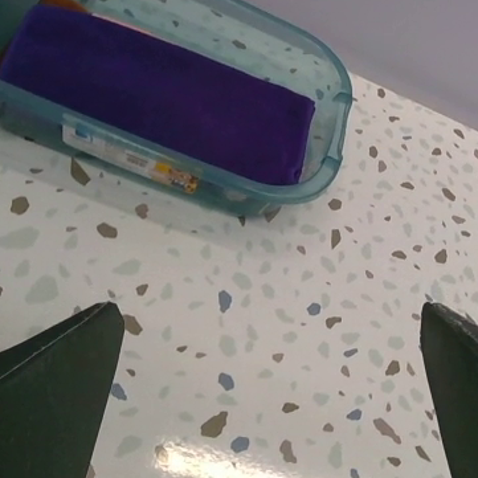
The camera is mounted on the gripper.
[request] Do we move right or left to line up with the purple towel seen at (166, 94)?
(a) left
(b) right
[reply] (a)
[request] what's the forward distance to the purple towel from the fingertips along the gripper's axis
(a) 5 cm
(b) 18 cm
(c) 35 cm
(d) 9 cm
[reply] (c)
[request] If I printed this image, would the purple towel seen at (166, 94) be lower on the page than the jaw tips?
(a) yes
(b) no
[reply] (b)
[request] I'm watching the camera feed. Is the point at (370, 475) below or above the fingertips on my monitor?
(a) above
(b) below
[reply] (b)
